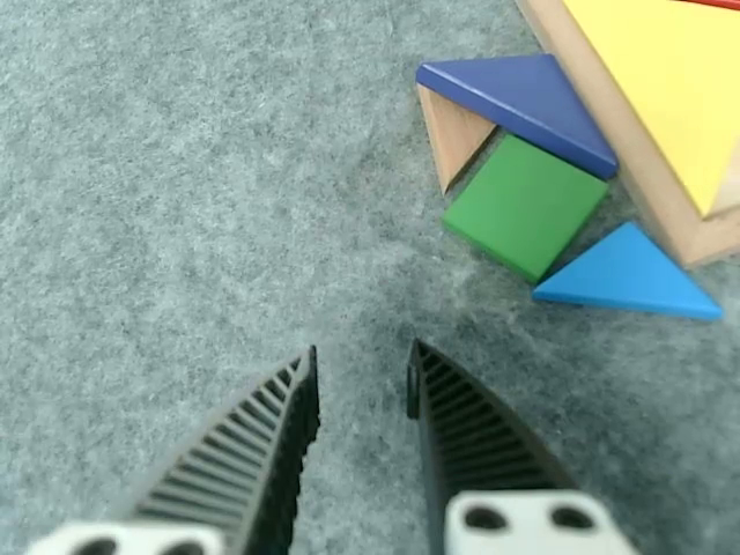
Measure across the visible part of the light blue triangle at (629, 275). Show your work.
Actual size: about 2.3 cm
Edge pixels: (626, 309), (636, 224)
Size in pixels = sqrt((636 - 626)^2 + (309 - 224)^2) = 86 px
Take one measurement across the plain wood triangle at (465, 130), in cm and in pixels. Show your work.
Actual size: about 2.0 cm
Edge pixels: (429, 139), (494, 124)
Size in pixels = sqrt((494 - 429)^2 + (139 - 124)^2) = 67 px
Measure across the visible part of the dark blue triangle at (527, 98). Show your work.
Actual size: about 2.8 cm
Edge pixels: (510, 131), (551, 55)
Size in pixels = sqrt((551 - 510)^2 + (131 - 55)^2) = 86 px
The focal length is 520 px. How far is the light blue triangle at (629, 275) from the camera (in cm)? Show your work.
Depth = focal length * actual size / size in pixels = 520 * 2.3 / 86 = 13.9 cm
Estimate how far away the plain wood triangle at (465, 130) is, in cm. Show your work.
Depth = focal length * actual size / size in pixels = 520 * 2.0 / 67 = 15.5 cm
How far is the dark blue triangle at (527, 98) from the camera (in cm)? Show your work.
Depth = focal length * actual size / size in pixels = 520 * 2.8 / 86 = 16.9 cm
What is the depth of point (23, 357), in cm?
17.8
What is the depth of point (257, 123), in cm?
18.7
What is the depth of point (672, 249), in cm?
13.9
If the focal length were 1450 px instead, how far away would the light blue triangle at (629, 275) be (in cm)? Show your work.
Depth = focal length * actual size / size in pixels = 1450 * 2.3 / 86 = 38.8 cm
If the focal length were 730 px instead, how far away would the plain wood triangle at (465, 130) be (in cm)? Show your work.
Depth = focal length * actual size / size in pixels = 730 * 2.0 / 67 = 21.8 cm
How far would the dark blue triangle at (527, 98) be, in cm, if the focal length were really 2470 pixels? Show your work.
Depth = focal length * actual size / size in pixels = 2470 * 2.8 / 86 = 80.4 cm
